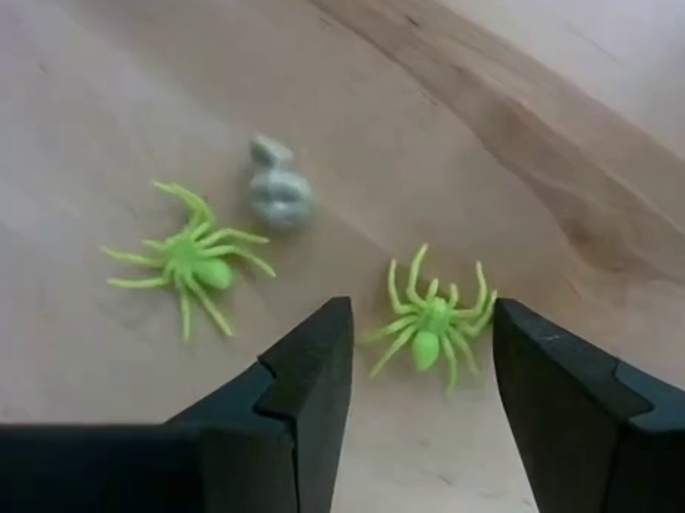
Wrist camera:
| camera range to the yellow-green spider at pixel x=432, y=317 | 10.9 cm |
